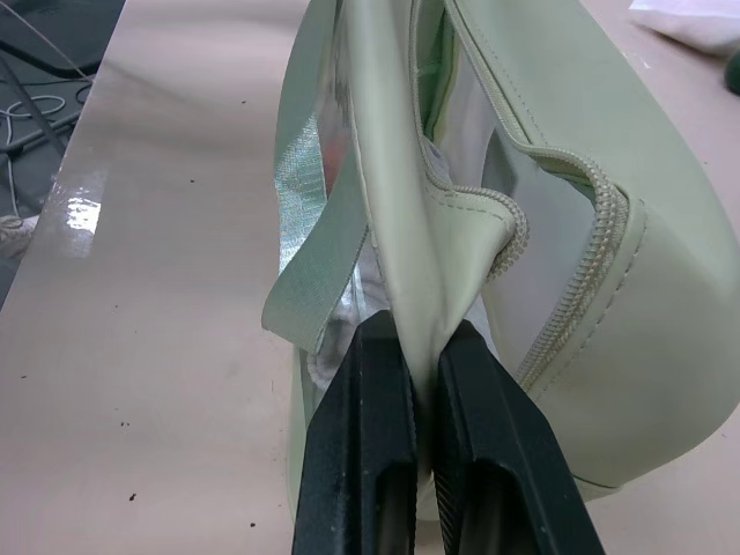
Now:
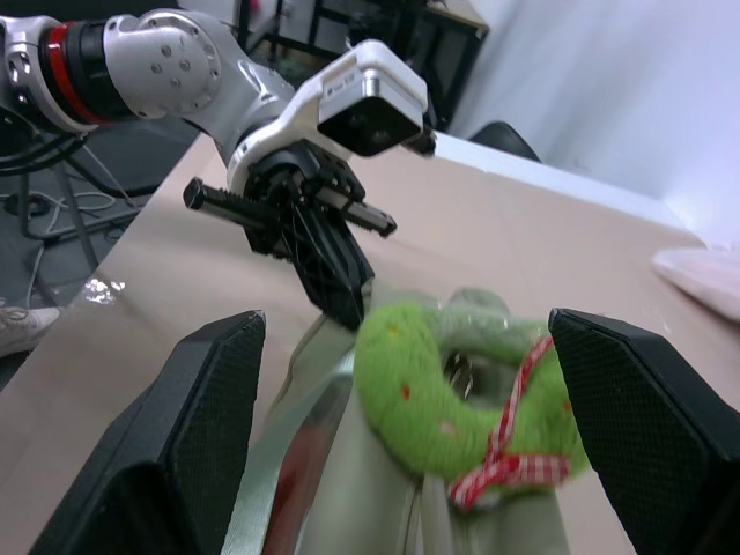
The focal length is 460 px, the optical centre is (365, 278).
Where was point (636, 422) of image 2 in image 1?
on the gripper
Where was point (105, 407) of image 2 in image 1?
[156, 158]
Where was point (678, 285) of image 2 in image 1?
[655, 28]
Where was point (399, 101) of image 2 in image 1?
out of view
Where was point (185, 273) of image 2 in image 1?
[184, 59]
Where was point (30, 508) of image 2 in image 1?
[126, 223]
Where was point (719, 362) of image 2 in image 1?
[696, 85]
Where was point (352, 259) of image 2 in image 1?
out of view
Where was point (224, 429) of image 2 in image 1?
on the gripper
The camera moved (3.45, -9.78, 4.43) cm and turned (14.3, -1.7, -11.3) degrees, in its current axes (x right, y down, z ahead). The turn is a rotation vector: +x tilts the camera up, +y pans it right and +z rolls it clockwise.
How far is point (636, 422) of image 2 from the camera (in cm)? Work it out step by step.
Same point in image 1: it moves with the camera, so can't triangulate
Depth by eye: about 7.3 cm
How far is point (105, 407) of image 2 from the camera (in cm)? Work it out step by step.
Same point in image 1: (156, 158)
Lens distortion: small
With the camera's turn undone = (156, 158) rotated by (-14.3, 1.7, 11.3) degrees = (196, 241)
Shift in y = 241 - 407 = -166 px
Pixels from centre = 241 - 278 = -37 px
Depth = (focal length * move down - pixels from centre * move ahead) / shift = (460 * (-9.78) - (-37) * 4.43) / (-166) = (-4498.8 - (-163.91)) / (-166) = -4334.89 / (-166) = 26.1 cm
